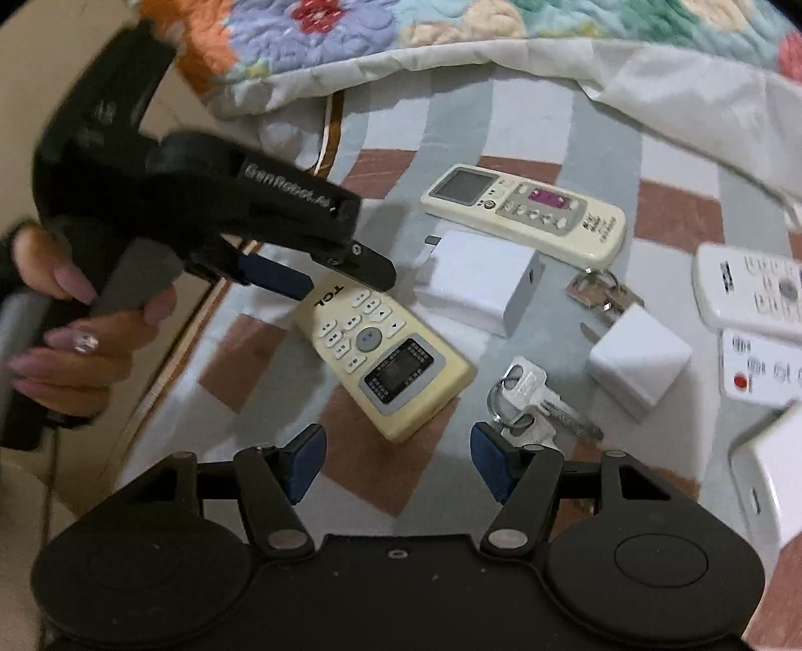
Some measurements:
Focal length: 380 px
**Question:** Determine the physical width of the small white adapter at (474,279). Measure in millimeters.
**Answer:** 63 mm

